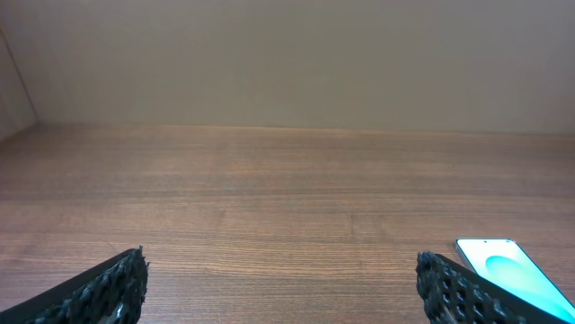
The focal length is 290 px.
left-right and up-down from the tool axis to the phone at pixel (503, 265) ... 22.9 centimetres to the right; 15.9 centimetres down
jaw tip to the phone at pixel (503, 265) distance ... 32.0 centimetres
